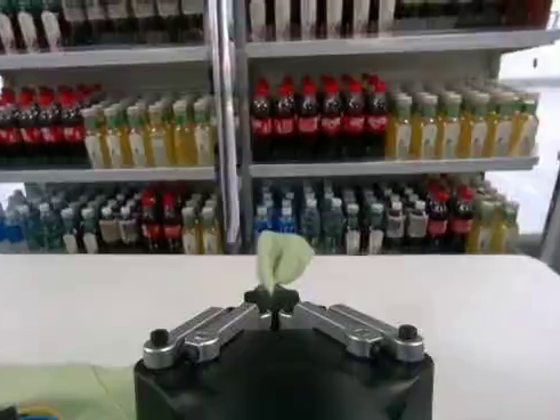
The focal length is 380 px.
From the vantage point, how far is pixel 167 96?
131.0 centimetres

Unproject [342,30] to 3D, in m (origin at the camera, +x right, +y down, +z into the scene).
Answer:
(0.185, -0.532, 1.137)

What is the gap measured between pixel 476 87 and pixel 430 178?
1.088ft

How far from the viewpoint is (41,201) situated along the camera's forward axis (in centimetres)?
133.1

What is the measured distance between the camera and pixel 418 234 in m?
1.274

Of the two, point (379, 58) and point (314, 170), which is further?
point (379, 58)

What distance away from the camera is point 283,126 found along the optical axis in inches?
46.99

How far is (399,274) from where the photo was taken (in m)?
0.486

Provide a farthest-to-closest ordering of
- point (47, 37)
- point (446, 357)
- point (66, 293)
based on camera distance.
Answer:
1. point (47, 37)
2. point (66, 293)
3. point (446, 357)

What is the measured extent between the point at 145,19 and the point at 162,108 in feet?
0.858

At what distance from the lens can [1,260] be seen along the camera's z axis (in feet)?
1.731

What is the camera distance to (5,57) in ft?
3.666

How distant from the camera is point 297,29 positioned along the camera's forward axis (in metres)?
1.144

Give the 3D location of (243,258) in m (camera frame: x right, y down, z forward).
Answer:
(-0.051, 0.067, 0.525)

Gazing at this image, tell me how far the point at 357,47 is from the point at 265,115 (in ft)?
1.085

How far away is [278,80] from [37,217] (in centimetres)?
99.2

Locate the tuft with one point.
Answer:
[283,257]

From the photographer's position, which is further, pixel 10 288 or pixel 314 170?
pixel 314 170
